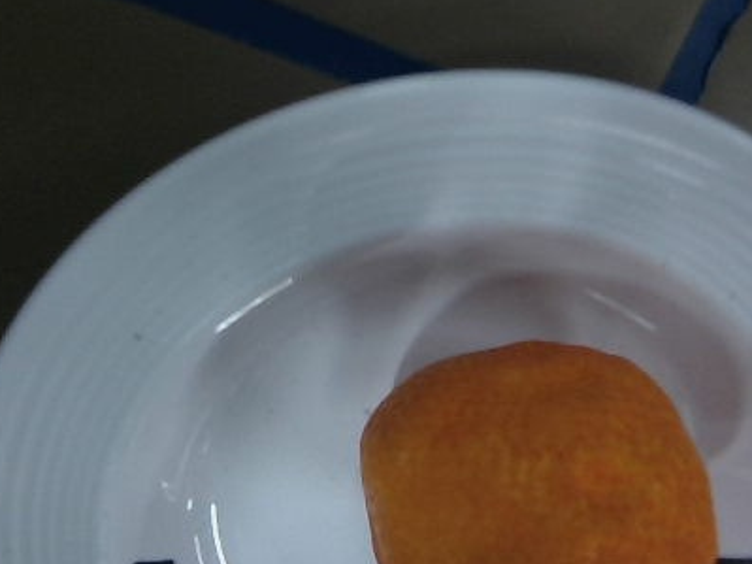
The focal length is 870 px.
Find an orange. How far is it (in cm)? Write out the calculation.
Location: (538, 491)
Edges: (376, 559), (706, 477)
Apparent span = √((706 − 376)² + (559 − 477)²) = 340 px
Actual span ≈ 5.6 cm
Depth = focal length × actual span / apparent span = 870 × 5.6 / 340 = 14.3 cm
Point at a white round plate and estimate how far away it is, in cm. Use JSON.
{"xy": [181, 389], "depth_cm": 18.0}
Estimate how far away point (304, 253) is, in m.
0.165
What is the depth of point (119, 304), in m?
0.161
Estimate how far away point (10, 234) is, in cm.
17.6
